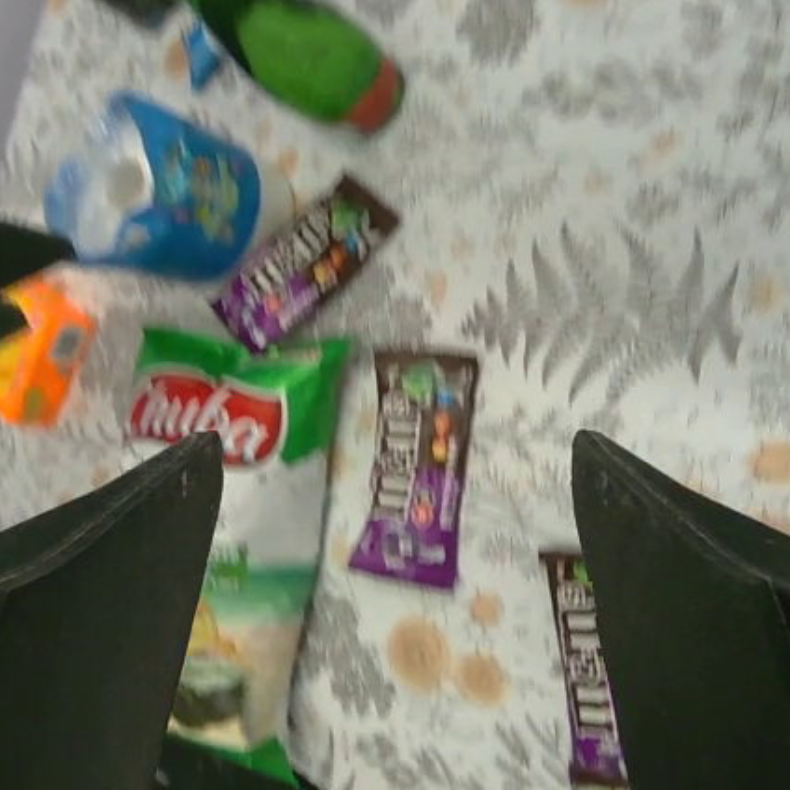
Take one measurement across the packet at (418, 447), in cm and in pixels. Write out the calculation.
Actual span: about 13.2 cm
Endpoints: (401, 579), (431, 352)
Apparent span = sqrt((431 - 401)^2 + (579 - 352)^2) = 229 px
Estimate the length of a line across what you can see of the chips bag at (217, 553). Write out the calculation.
Actual span: about 23.6 cm
Endpoints: (193, 743), (243, 349)
Apparent span = sqrt((243 - 193)^2 + (743 - 349)^2) = 397 px
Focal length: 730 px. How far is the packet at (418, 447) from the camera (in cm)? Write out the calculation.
Distance = focal length * actual span / apparent span = 730 * 13.2 / 229 = 42.1 cm
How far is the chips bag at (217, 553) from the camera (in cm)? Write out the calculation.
Distance = focal length * actual span / apparent span = 730 * 23.6 / 397 = 43.4 cm
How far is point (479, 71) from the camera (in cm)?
45.6
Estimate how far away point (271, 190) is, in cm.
50.3
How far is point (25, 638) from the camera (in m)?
0.07
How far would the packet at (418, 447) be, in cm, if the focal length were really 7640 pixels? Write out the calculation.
Distance = focal length * actual span / apparent span = 7640 * 13.2 / 229 = 440.4 cm
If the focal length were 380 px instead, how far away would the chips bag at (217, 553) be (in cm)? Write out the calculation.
Distance = focal length * actual span / apparent span = 380 * 23.6 / 397 = 22.6 cm
